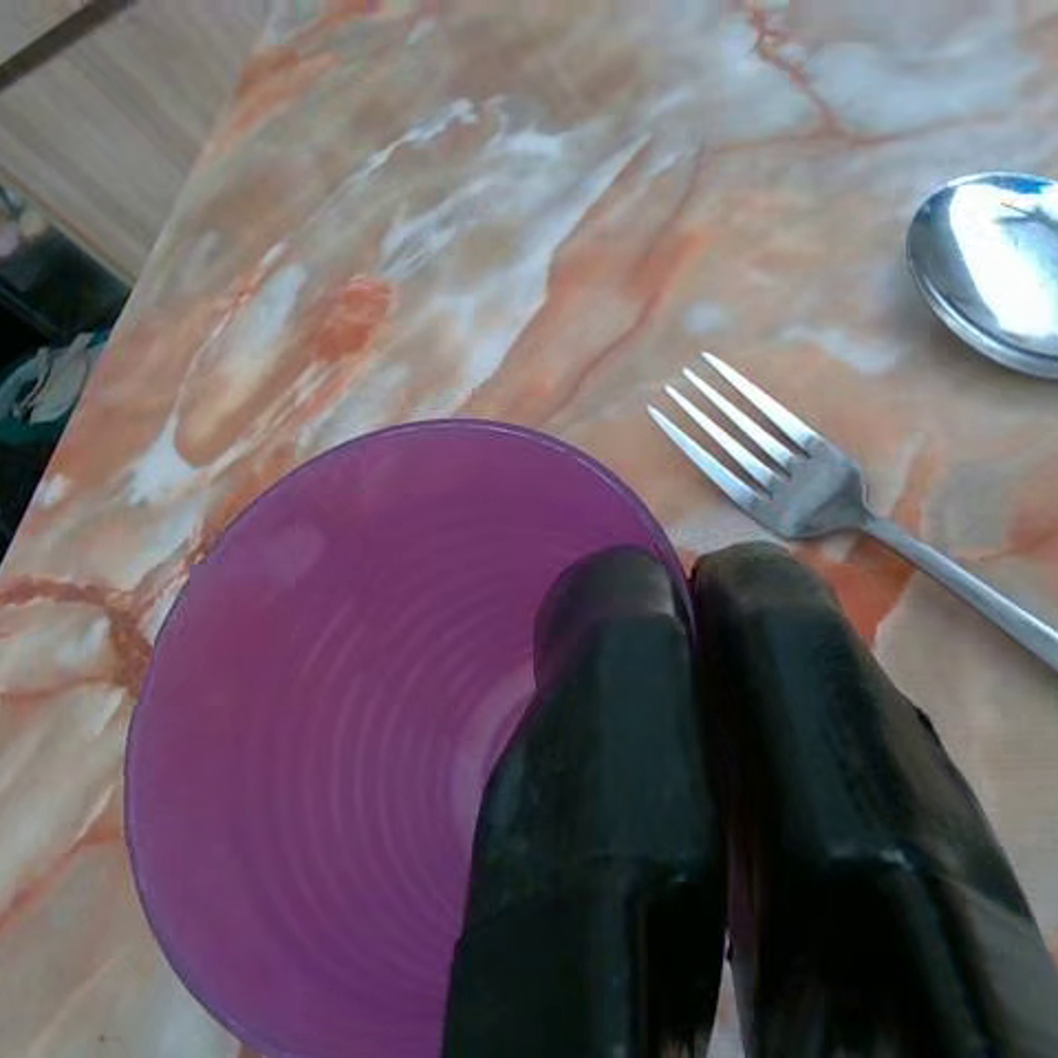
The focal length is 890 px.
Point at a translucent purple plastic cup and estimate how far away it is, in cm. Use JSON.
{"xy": [340, 684], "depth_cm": 13.8}
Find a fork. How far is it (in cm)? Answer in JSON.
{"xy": [801, 486], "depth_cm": 19.7}
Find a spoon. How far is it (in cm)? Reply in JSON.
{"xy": [1045, 276], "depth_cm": 17.5}
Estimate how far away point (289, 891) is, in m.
0.12
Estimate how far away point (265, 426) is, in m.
0.31
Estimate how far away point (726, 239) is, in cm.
25.3
